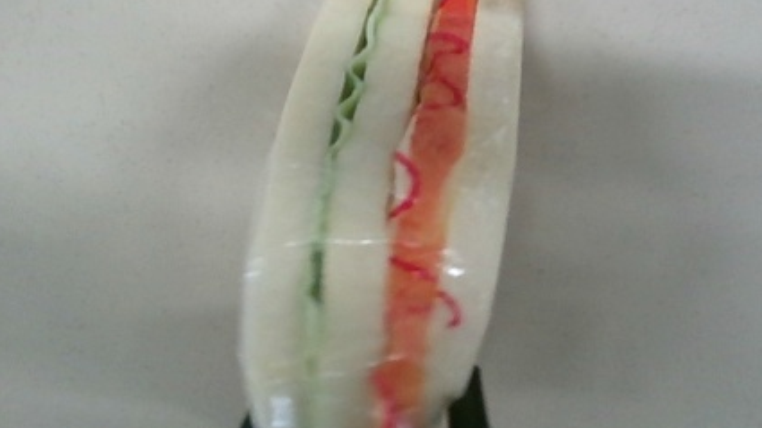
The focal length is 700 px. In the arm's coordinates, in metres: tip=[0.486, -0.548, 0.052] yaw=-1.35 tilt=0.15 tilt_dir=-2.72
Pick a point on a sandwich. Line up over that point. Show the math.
Sandwich: at (382, 276)
Where the gripper would land: (378, 400)
Gap right in the picture: about 0.003 m
Gap up in the picture: about 0.044 m
Picture right, in the arm's axes = (cos(yaw), sin(yaw)) = (cos(-1.35), sin(-1.35)) = (0.219, -0.976)
Picture up, in the arm's axes = (-sin(yaw), cos(yaw)) = (0.976, 0.219)
Move = gap right * picture right + gap up * picture up = 0.003 * (0.219, -0.976) + 0.044 * (0.976, 0.219) = (0.044, 0.007) m
New position = tip + move = (0.486, -0.548) + (0.044, 0.007) = (0.530, -0.541) m
Distance to move = sqrt(0.044^2 + 0.007^2) = 0.045 m
Lined up already (within 0.02 m)? 0.045 >= 0.02, so no
